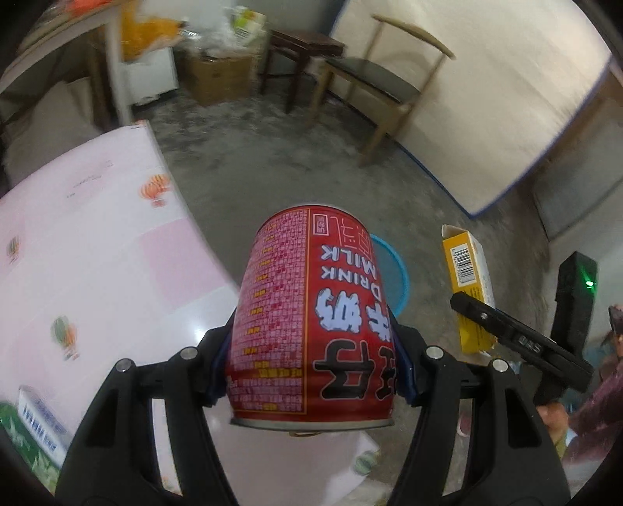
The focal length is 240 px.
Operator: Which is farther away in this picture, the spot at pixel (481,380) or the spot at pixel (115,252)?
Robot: the spot at pixel (115,252)
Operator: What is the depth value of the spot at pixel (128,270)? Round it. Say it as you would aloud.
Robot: twenty centimetres
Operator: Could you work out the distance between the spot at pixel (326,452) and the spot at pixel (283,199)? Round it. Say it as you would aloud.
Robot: eighty-two centimetres
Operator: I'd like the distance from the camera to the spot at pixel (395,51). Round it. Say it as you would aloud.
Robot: ninety-four centimetres
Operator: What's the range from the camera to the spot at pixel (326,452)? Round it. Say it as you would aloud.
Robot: seventeen centimetres
